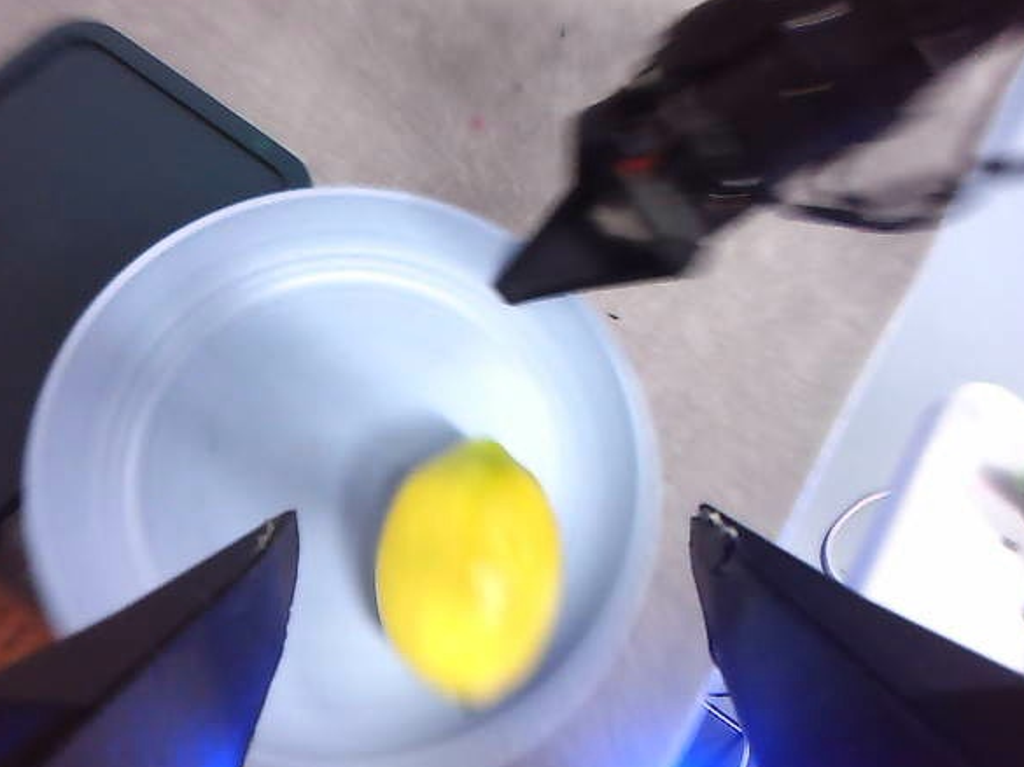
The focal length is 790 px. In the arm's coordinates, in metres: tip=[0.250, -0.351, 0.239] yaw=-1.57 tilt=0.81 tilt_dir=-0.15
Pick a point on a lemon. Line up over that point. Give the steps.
Lemon: at (468, 552)
Where the gripper would land: (421, 682)
Gap right in the picture: about 0.008 m
Gap up in the picture: about 0.031 m
Picture right, in the arm's axes = (cos(yaw), sin(yaw)) = (cos(-1.57), sin(-1.57)) = (0.001, -1.000)
Picture up, in the arm's axes = (-sin(yaw), cos(yaw)) = (1.000, 0.001)
Move = gap right * picture right + gap up * picture up = 0.008 * (0.001, -1.000) + 0.031 * (1.000, 0.001) = (0.031, -0.008) m
Goal = tip + move = (0.250, -0.351) + (0.031, -0.008) = (0.281, -0.359) m
Distance to move = sqrt(0.031^2 + (-0.008)^2) = 0.032 m
Lined up already (within 0.02 m)? 0.032 >= 0.02, so no
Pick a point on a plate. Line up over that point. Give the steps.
Plate: at (312, 338)
Where the gripper would land: (421, 682)
Gap right in the picture: about -0.053 m
Gap up in the picture: about 0.132 m
Picture right, in the arm's axes = (cos(yaw), sin(yaw)) = (cos(-1.57), sin(-1.57)) = (0.001, -1.000)
Picture up, in the arm's axes = (-sin(yaw), cos(yaw)) = (1.000, 0.001)
Move = gap right * picture right + gap up * picture up = -0.053 * (0.001, -1.000) + 0.132 * (1.000, 0.001) = (0.132, 0.053) m
Goal = tip + move = (0.250, -0.351) + (0.132, 0.053) = (0.382, -0.298) m
Distance to move = sqrt(0.132^2 + 0.053^2) = 0.142 m
Lined up already (within 0.02 m)? 0.142 >= 0.02, so no
